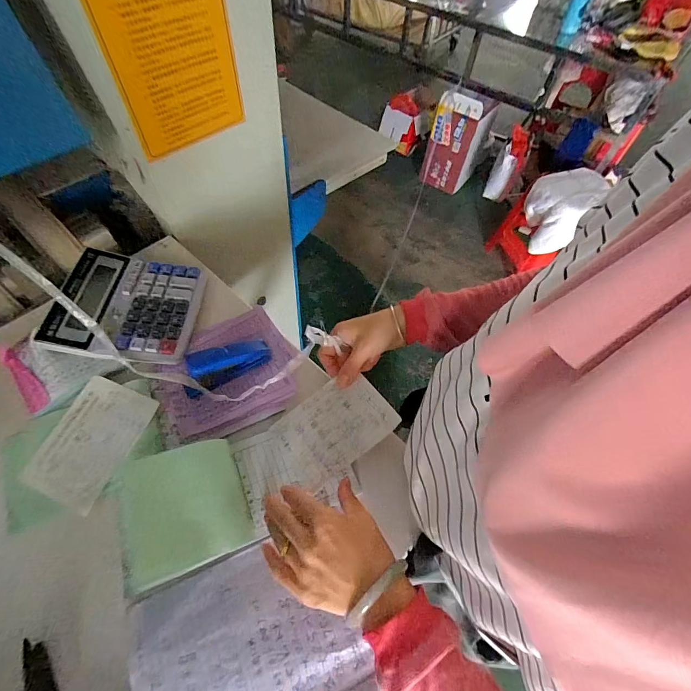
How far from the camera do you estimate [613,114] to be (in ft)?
6.488

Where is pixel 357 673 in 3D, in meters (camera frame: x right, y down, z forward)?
(0.011, 0.299, 0.329)

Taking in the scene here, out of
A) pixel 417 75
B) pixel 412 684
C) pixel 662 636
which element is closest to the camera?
pixel 662 636

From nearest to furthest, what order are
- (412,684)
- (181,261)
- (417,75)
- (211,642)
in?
(412,684), (211,642), (181,261), (417,75)

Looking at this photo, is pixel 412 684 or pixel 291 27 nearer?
pixel 412 684

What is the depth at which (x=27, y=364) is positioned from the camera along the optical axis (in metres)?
0.441

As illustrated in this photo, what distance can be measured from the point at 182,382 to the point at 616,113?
2629 mm

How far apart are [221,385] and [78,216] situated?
362 mm

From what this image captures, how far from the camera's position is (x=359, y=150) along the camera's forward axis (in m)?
1.159

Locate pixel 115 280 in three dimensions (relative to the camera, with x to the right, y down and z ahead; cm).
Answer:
(-31.0, -8.7, 48.6)

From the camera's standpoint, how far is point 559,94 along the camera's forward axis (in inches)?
86.27

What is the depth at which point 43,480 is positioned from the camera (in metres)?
0.385

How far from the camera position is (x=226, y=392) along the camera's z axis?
0.449 m

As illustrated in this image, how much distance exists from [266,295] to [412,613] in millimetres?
709

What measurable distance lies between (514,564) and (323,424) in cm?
27.4

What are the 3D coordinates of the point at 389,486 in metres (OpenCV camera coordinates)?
(0.051, 0.164, 0.420)

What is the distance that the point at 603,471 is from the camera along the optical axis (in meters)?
0.152

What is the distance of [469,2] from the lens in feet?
6.224

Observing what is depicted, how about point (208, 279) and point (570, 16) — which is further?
point (570, 16)

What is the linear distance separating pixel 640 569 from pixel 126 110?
1.935ft

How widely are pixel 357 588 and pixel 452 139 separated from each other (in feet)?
6.672

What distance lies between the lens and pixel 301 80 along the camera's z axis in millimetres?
2362

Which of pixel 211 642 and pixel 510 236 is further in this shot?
pixel 510 236
